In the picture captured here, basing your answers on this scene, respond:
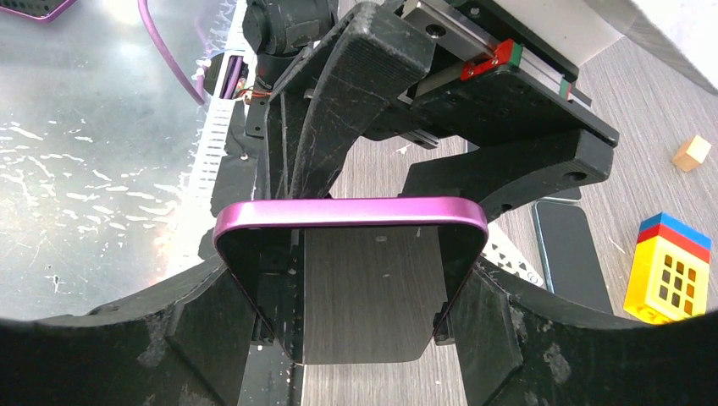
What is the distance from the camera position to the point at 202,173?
405 millimetres

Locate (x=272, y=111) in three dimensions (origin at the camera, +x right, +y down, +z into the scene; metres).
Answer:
(-0.042, -0.044, 0.172)

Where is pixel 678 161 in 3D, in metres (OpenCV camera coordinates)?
(0.467, -0.063, 0.532)

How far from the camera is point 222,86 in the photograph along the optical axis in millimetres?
468

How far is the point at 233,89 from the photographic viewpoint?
469 millimetres

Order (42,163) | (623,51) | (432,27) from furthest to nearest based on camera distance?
(623,51) → (42,163) → (432,27)

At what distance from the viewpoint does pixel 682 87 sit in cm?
62.6

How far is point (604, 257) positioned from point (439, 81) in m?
0.426

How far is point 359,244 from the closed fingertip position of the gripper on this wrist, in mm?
57

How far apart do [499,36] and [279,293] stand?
0.342 feet

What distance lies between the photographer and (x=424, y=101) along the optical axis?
0.137 metres

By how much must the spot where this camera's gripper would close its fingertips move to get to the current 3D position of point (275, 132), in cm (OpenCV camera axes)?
(-3.7, -5.0, 2.2)

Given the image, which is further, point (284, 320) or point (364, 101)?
point (284, 320)

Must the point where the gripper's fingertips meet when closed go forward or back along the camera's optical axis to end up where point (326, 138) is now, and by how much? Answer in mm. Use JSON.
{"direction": "back", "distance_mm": 28}

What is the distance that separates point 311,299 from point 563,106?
101 mm

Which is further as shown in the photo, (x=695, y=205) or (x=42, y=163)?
(x=695, y=205)

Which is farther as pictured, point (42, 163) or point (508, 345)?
point (42, 163)

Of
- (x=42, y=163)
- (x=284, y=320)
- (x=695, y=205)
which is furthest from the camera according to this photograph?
(x=695, y=205)

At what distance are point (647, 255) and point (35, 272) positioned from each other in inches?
25.39

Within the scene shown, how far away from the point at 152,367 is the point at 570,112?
0.132 metres

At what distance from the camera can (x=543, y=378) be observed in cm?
6.8

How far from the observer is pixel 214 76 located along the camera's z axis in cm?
47.2

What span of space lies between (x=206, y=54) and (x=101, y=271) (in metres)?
0.302

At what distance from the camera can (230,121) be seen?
441 millimetres

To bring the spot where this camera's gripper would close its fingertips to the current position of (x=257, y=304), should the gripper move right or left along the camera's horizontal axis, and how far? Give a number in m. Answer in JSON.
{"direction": "left", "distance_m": 0.031}

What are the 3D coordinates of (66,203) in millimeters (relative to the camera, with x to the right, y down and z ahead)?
(-298, -1, 367)

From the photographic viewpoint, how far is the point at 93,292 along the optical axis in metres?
0.334
